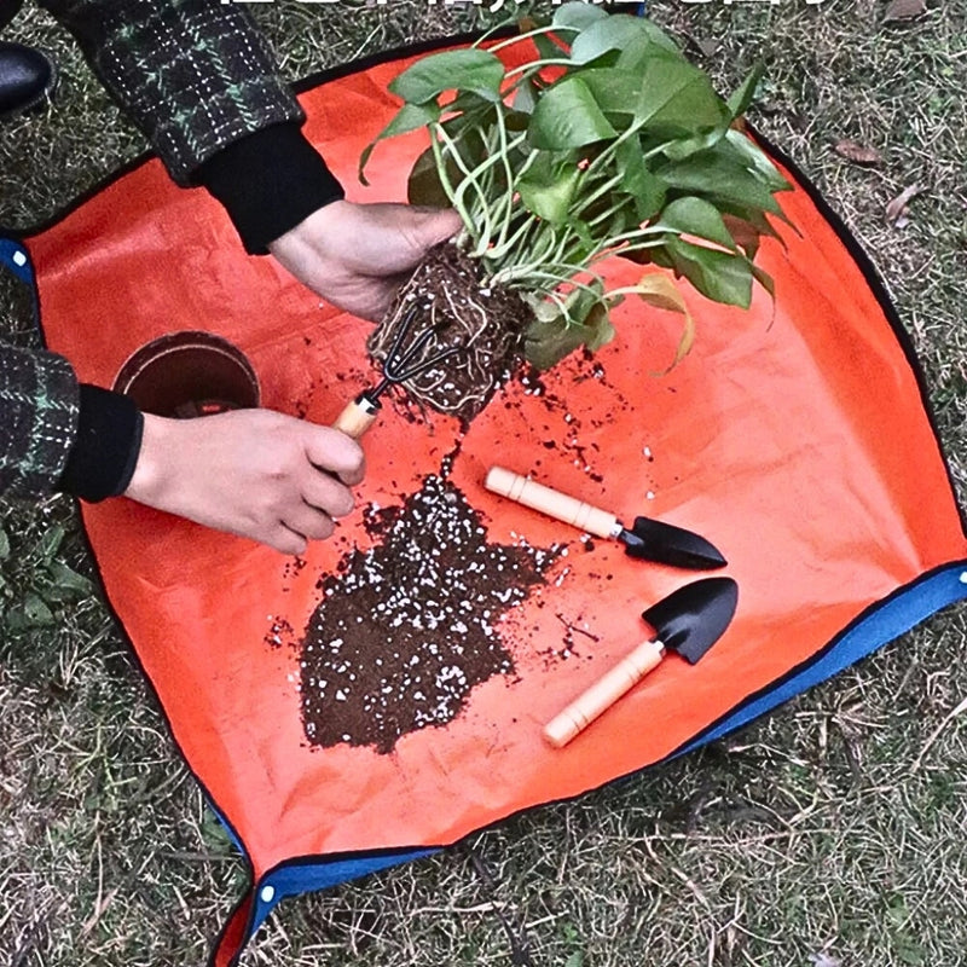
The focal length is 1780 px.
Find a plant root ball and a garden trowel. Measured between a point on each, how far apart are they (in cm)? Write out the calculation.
Plant root ball: pixel (455, 329), depth ≈ 110.9 cm
Garden trowel: pixel (609, 525), depth ≈ 128.5 cm
Offset in the image plane ≈ 16.6 cm
Depth offset = 128.5 − 110.9 = 17.6 cm
Total distance = √(offset in the image plane² + depth offset²) = √(16.6² + 17.6²) = 24.2 cm
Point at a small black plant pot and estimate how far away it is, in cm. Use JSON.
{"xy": [189, 376], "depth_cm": 127.5}
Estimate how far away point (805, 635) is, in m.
1.288
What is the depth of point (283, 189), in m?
1.111
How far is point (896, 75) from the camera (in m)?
1.436
